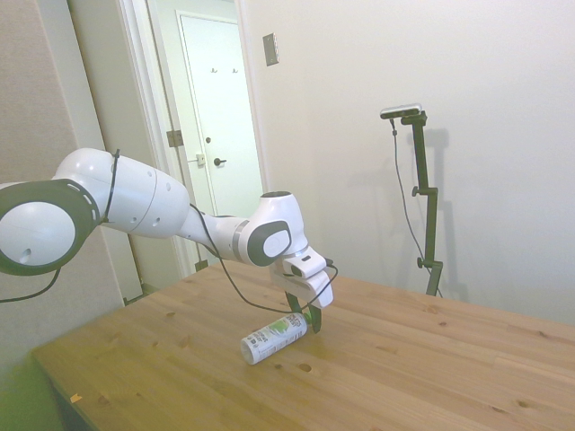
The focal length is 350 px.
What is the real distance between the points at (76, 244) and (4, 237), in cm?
6.7
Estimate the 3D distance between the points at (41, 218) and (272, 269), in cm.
56.9
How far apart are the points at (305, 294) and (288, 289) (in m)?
0.07
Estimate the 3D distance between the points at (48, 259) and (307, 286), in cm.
50.3
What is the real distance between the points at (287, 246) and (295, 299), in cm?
21.7
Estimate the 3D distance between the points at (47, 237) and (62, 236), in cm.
1.5
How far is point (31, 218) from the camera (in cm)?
36.6
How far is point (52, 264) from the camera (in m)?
0.39
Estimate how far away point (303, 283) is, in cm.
78.1
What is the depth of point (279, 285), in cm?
87.7
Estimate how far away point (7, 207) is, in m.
0.36
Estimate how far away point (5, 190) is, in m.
0.37
